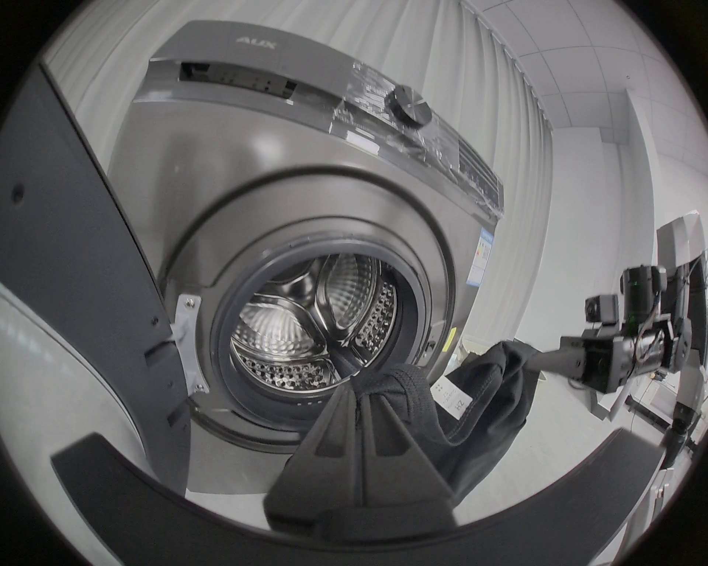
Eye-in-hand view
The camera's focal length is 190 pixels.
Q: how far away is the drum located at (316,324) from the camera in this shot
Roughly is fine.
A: about 552 mm
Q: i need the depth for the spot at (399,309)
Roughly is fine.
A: about 368 mm
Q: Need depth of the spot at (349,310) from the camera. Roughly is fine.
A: about 622 mm
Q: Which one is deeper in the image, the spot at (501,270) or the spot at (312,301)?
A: the spot at (501,270)
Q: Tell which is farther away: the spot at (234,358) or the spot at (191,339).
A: the spot at (234,358)
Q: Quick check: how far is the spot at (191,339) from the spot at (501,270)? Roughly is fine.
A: about 1619 mm
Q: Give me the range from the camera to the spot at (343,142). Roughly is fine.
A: about 167 mm
